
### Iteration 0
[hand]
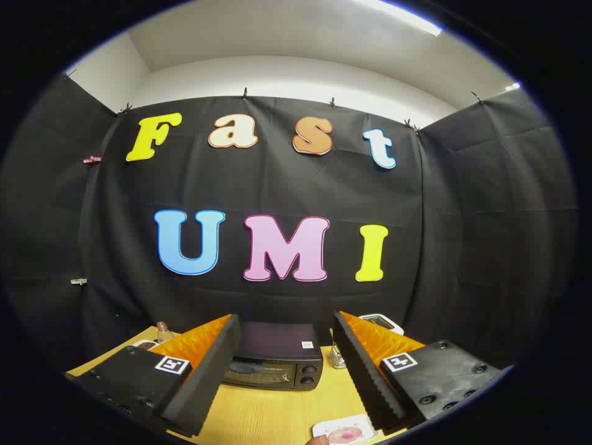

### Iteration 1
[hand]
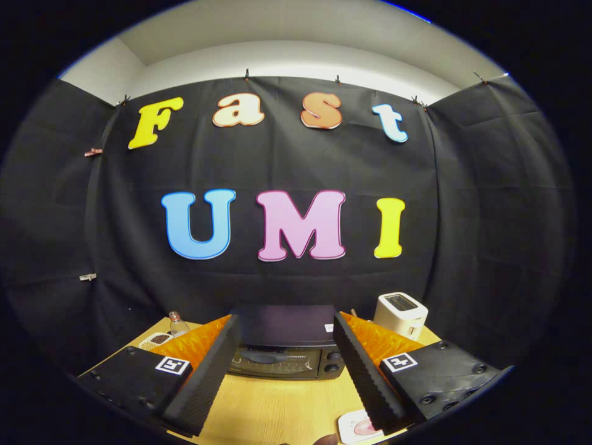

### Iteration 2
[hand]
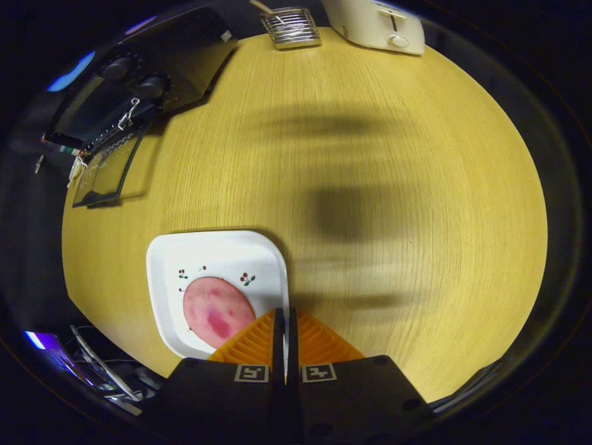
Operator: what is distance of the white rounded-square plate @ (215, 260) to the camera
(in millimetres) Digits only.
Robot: 163
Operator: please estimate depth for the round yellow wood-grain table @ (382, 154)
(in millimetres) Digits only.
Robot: 146
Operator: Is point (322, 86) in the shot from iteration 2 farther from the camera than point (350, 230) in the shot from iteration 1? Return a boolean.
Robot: false
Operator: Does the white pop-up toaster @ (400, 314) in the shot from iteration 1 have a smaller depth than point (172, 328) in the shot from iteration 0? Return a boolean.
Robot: true
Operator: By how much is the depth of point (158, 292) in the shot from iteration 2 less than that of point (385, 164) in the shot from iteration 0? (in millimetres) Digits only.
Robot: 877
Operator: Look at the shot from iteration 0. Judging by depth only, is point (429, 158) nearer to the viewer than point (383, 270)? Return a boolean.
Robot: false
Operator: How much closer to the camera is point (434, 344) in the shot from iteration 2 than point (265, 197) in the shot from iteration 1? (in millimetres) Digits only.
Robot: 664
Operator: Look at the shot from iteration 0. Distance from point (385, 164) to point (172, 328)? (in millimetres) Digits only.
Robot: 1485
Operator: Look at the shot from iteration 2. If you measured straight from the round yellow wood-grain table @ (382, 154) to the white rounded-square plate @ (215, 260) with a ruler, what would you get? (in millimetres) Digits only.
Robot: 174
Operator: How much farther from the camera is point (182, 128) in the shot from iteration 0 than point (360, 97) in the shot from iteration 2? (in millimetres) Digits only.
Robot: 674
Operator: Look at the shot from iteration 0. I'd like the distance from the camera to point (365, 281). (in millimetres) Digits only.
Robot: 883
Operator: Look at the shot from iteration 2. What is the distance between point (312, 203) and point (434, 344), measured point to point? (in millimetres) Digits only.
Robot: 189
